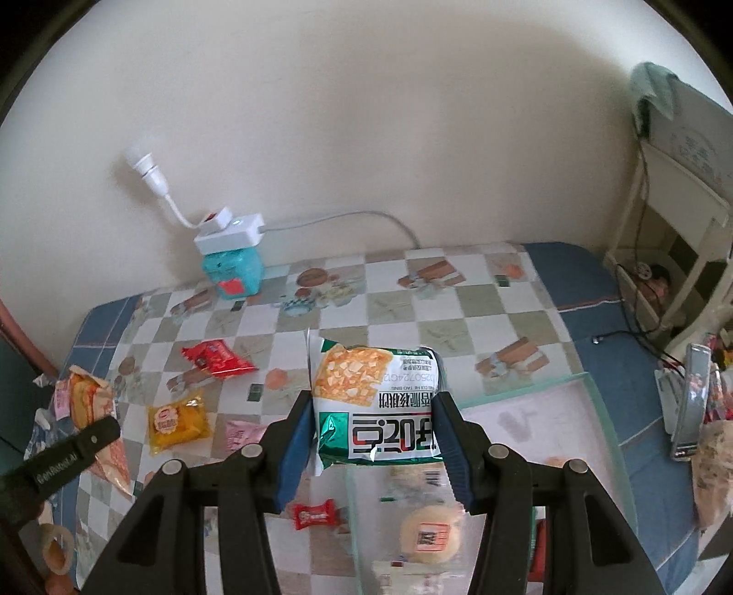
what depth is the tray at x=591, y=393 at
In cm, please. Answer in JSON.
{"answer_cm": 25.3}

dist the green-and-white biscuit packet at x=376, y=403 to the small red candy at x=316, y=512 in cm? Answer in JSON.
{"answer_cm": 19.2}

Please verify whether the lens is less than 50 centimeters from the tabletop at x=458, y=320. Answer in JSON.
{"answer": true}

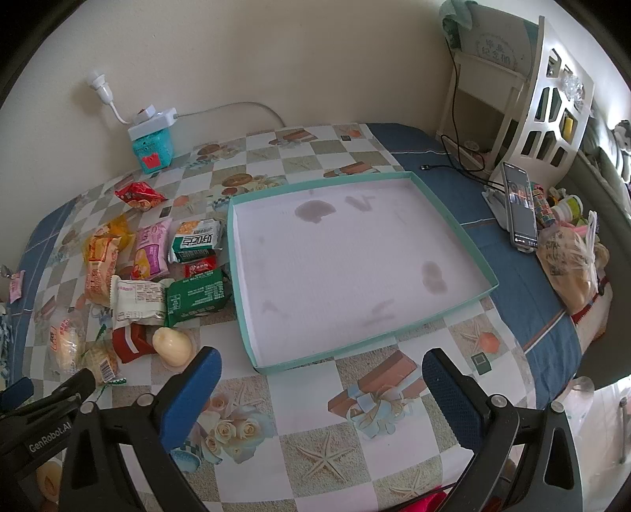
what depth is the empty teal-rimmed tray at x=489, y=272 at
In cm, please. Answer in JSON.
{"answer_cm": 24.8}

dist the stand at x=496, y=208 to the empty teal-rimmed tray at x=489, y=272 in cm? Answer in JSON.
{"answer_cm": 20.8}

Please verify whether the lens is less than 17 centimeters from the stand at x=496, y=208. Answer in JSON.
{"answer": false}

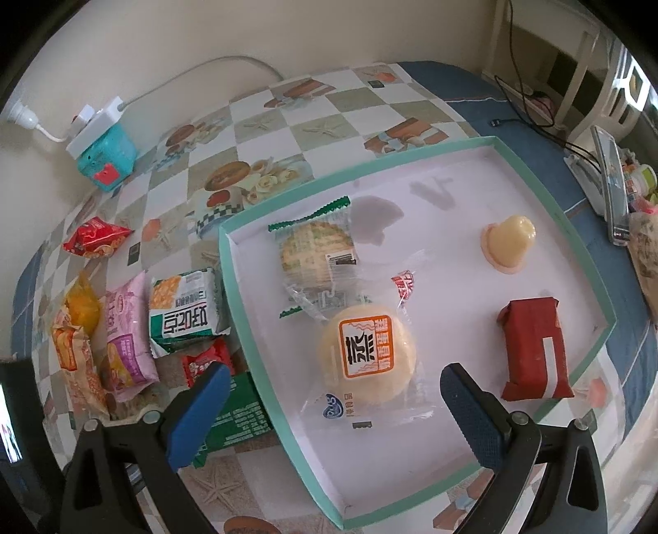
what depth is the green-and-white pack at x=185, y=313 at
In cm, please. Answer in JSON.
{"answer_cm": 15.8}

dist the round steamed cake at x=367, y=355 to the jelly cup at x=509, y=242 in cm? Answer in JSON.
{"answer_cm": 14.0}

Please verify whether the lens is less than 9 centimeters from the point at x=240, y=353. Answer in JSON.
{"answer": false}

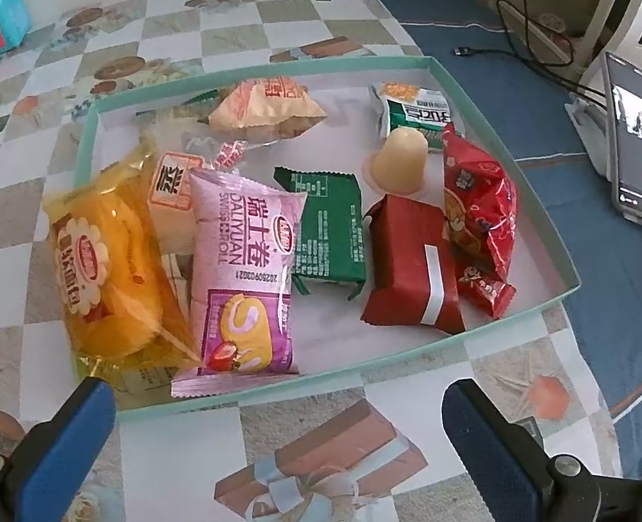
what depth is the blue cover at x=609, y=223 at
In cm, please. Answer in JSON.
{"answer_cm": 28.2}

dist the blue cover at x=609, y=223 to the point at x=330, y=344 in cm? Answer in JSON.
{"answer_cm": 27.4}

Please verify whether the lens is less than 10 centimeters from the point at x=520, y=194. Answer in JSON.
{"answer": false}

